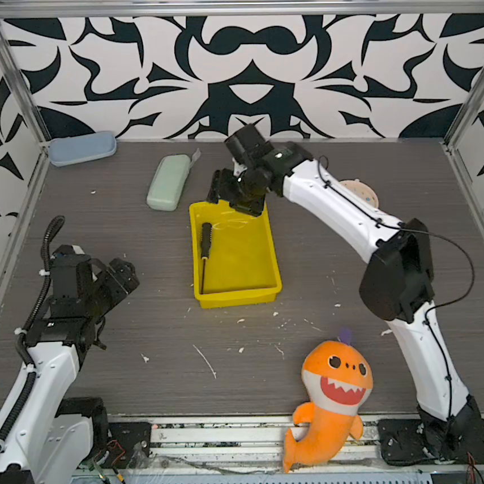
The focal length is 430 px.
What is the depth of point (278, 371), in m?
0.837
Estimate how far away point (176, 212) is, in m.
1.080
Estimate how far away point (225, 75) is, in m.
1.119
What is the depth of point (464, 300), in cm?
56.8
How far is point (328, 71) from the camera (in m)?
1.114
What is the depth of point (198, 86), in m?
1.137
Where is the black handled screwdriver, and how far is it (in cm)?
(206, 226), 102.8 cm
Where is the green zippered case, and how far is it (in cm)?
(167, 187), 108.5 cm
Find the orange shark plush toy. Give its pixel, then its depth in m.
(335, 372), 0.752 m
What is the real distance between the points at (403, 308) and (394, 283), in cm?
4.9
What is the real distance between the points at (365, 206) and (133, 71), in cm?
74.6
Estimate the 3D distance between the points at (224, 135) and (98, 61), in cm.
39.7
